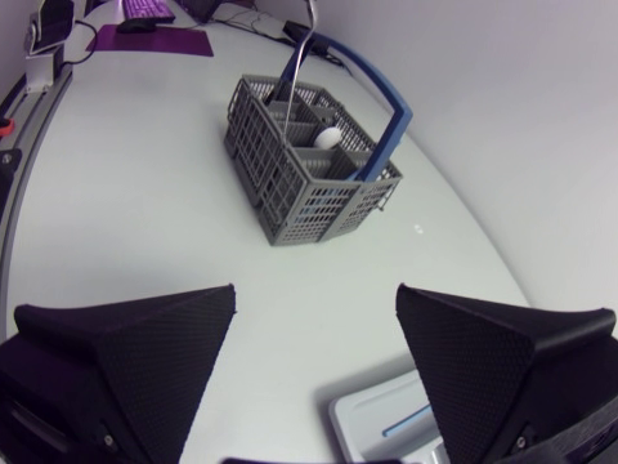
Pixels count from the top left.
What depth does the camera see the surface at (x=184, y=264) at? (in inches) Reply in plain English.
The camera is 11.4 inches from the surface at (x=184, y=264).
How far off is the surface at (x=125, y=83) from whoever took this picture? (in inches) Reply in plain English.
The depth is 16.9 inches.
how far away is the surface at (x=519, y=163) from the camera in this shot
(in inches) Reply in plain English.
21.7 inches or so.
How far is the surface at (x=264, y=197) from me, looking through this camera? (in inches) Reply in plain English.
The surface at (x=264, y=197) sits about 13.1 inches away.
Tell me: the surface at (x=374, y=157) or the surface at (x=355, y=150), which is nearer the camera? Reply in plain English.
The surface at (x=374, y=157) is closer.
